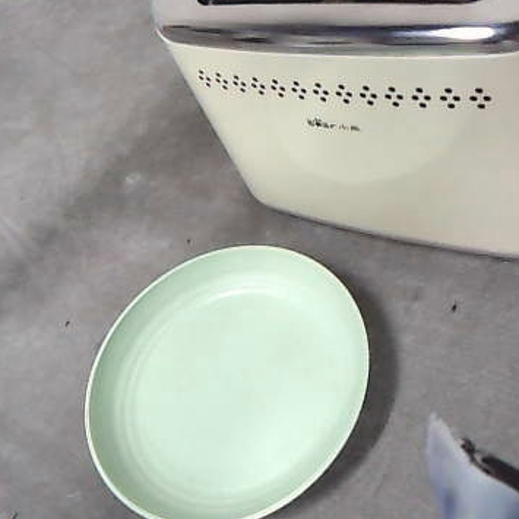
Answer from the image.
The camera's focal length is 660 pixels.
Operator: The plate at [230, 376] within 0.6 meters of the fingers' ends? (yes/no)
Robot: Yes
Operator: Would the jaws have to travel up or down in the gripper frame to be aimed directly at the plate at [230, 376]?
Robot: down
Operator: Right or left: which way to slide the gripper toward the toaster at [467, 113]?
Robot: right
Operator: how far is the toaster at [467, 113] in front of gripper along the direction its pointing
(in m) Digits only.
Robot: 0.204
